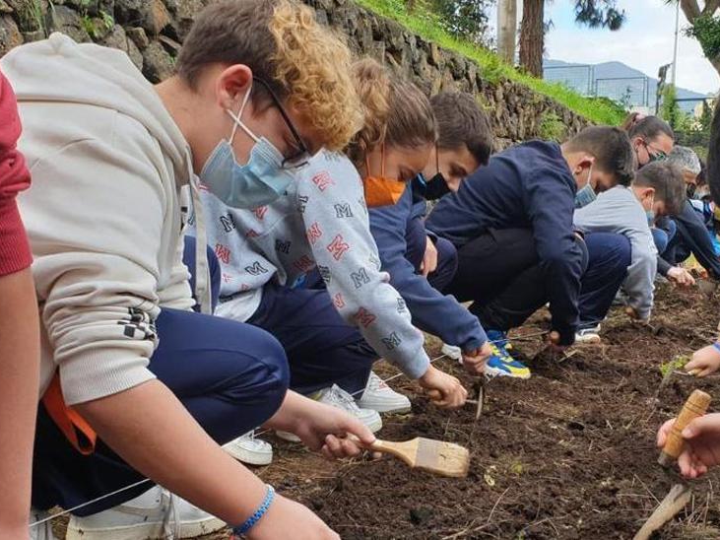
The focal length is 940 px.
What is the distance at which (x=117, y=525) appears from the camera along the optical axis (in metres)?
2.21

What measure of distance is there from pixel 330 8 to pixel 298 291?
4.38 meters

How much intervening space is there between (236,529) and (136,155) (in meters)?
0.69

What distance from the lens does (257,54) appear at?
2.14m

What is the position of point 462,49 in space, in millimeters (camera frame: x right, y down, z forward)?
(1317, -2826, 11967)

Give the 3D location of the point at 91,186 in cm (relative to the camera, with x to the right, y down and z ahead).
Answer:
(-46, -14, 162)

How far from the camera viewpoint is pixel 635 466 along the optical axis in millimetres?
2870

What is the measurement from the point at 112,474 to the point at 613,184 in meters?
4.73

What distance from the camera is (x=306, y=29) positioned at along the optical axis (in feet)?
7.34

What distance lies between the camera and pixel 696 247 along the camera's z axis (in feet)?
26.5

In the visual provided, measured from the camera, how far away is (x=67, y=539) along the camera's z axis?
219cm

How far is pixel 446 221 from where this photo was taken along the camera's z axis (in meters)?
5.26

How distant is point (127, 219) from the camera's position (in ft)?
5.31

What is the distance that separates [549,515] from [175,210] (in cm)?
129

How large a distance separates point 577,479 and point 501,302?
227cm

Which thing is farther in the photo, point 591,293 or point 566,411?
point 591,293

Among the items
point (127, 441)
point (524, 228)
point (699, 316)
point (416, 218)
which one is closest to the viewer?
point (127, 441)

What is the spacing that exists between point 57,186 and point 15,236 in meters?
0.46

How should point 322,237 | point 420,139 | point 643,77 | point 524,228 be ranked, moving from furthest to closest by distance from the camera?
point 643,77, point 524,228, point 420,139, point 322,237

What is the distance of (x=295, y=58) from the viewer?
7.03 ft

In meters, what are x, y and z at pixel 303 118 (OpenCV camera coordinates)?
(-0.13, -0.35, 2.18)

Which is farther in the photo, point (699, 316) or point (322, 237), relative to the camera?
point (699, 316)

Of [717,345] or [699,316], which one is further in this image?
[699,316]
